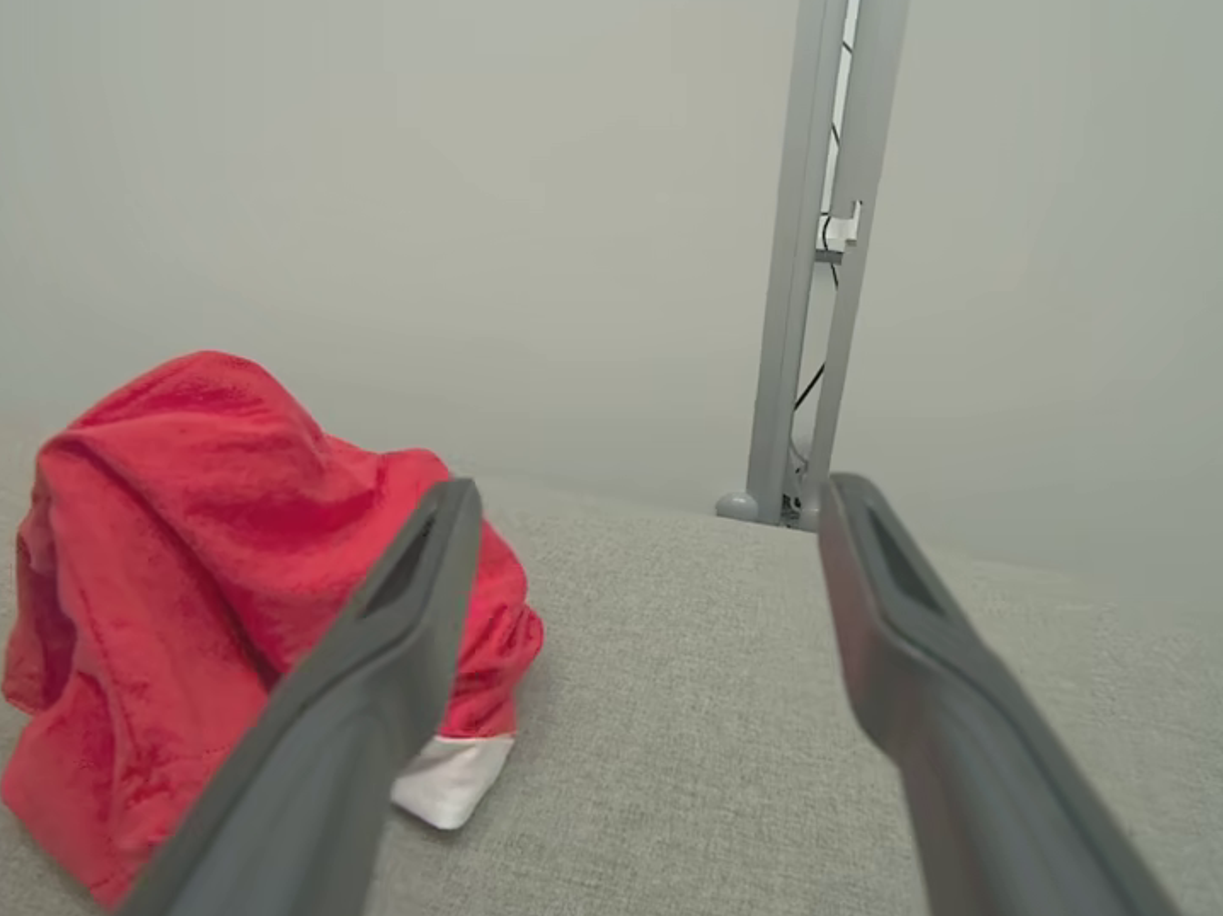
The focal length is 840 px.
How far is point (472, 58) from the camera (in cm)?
64.2
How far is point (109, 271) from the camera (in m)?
0.773
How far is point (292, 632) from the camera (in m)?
0.211
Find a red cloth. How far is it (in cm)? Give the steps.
Position in the image: (210, 526)
Edges: (3, 774), (293, 400)
Size in the image = √((293 - 3)² + (774 - 400)²) = 473 px
Real size ≈ 12.3 cm
Depth = focal length × real size / size in the image = 840 × 12.3 / 473 = 21.8 cm
